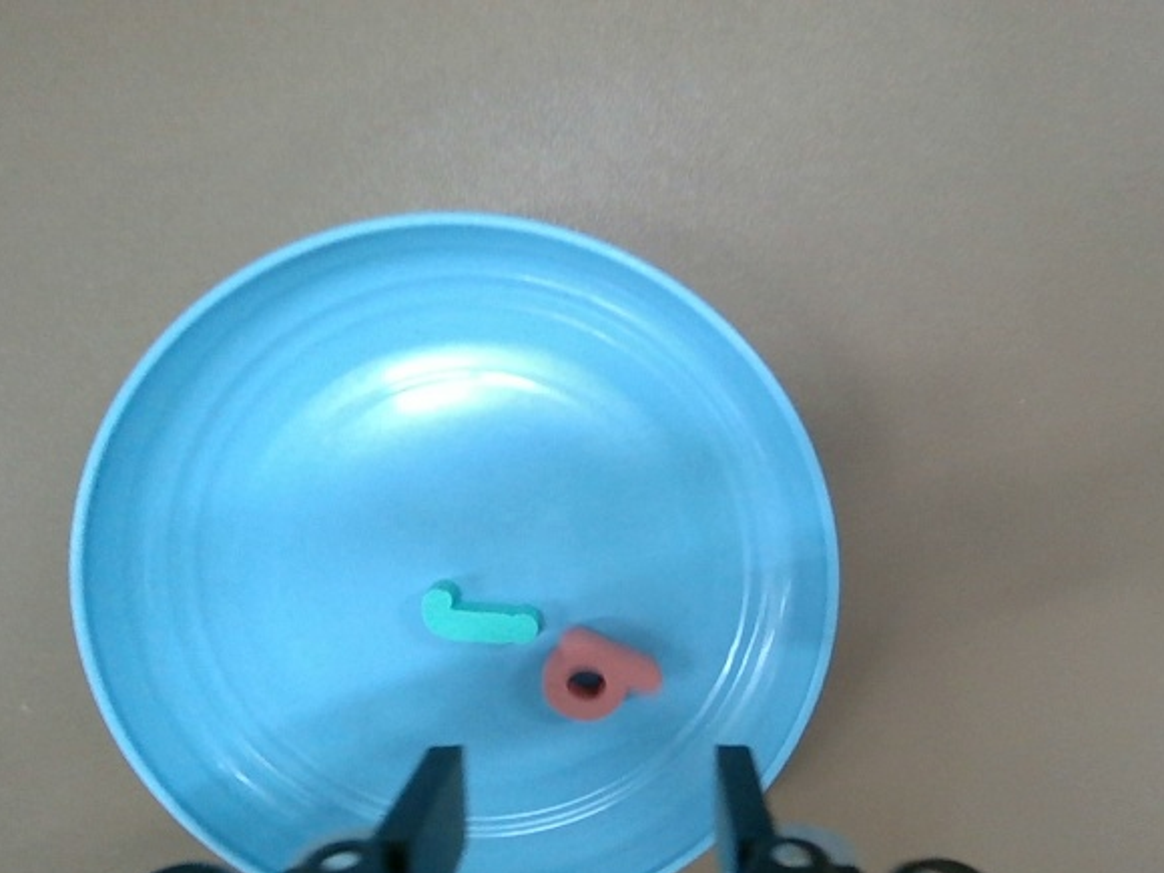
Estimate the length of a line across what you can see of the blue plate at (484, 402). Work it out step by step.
True size ≈ 19.6 cm
Edge pixels: (90, 460), (824, 674)
Size in pixels = sqrt((824 - 90)^2 + (674 - 460)^2) = 765 px
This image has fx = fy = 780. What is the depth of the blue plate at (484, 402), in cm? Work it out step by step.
Distance = focal length * true size / size in pixels = 780 * 19.6 / 765 = 20.0 cm
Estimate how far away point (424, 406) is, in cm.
21.4
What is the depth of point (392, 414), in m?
0.214
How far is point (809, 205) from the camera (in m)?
0.215
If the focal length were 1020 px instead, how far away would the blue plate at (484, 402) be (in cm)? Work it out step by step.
Distance = focal length * true size / size in pixels = 1020 * 19.6 / 765 = 26.1 cm
